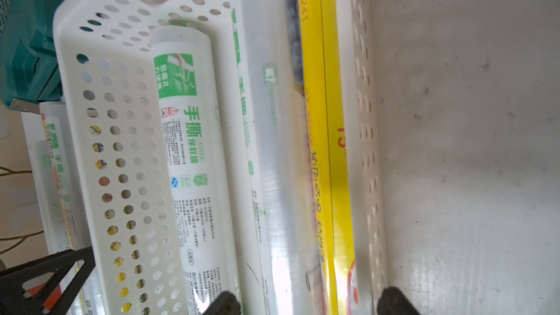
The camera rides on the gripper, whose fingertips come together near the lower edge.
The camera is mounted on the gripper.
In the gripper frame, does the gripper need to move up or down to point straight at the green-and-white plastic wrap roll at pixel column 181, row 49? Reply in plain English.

For pointing at the green-and-white plastic wrap roll at pixel column 181, row 49, the required vertical shift in gripper coordinates is up.

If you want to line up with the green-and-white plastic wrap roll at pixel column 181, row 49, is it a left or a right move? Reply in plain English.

The lateral correction needed for the green-and-white plastic wrap roll at pixel column 181, row 49 is to the left.

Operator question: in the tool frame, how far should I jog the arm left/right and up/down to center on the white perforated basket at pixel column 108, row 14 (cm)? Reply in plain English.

The sideways and vertical offset from the gripper's axis to the white perforated basket at pixel column 108, row 14 is 15.8 centimeters to the left and 11.3 centimeters up.

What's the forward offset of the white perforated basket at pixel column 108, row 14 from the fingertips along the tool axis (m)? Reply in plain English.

Depth-wise, along the approach, the white perforated basket at pixel column 108, row 14 lies in front of the fingers by 0.156 meters.

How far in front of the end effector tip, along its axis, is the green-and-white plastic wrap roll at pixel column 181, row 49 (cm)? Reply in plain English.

The gripper's remaining advance to be level with the green-and-white plastic wrap roll at pixel column 181, row 49 is 14.3 centimeters.

